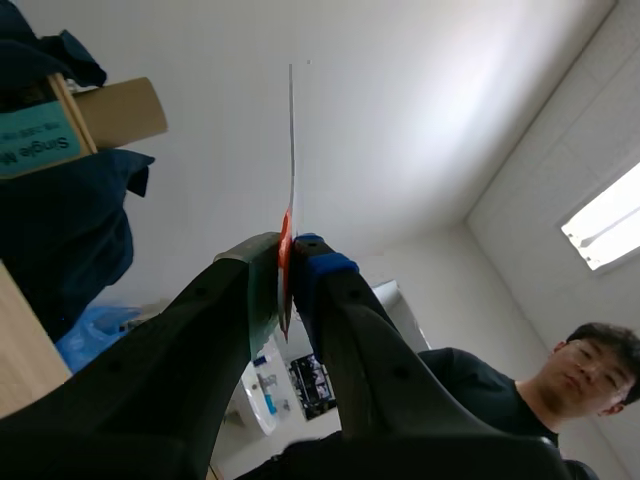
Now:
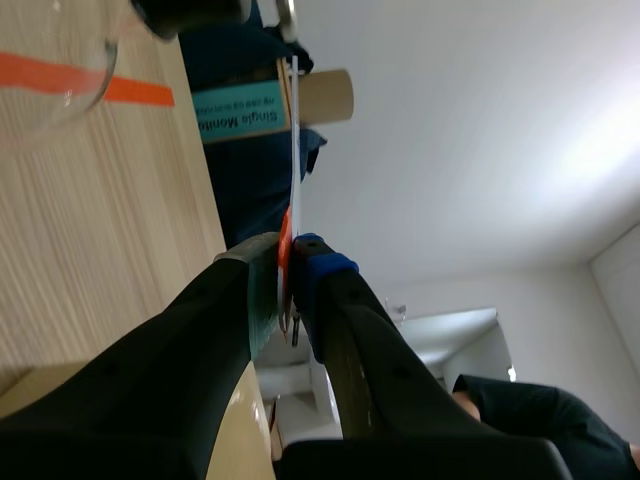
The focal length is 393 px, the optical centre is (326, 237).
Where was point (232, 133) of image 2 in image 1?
[14, 170]
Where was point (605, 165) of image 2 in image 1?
[454, 131]
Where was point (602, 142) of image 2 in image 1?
[446, 111]
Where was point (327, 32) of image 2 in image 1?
[144, 37]
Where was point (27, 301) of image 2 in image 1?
out of view
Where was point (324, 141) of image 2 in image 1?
[150, 158]
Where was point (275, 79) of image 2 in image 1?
[53, 100]
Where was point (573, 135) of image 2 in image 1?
[420, 108]
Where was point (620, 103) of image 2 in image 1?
[451, 74]
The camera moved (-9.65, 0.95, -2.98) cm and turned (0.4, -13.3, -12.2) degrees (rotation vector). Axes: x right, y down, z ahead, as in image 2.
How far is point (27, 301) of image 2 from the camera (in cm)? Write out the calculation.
Same point in image 1: out of view, so can't triangulate
Depth by eye ~ 20.0 cm
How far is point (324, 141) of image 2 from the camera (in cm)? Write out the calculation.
Same point in image 1: (150, 158)
Lens distortion: small
Corrected for the turn = (150, 158) rotated by (-0.4, 13.3, 12.2) degrees = (269, 142)
Disparity in x = 269 - 324 = -55 px
Pixels from centre = 269 - 326 = -57 px
Depth = (focal length * move right - pixels from centre * move ahead) / disparity = (393 * (-9.65) - (-57) * (-2.98)) / (-55) = (-3792.45 - 169.86) / (-55) = -3962.31 / (-55) = 72.0 cm
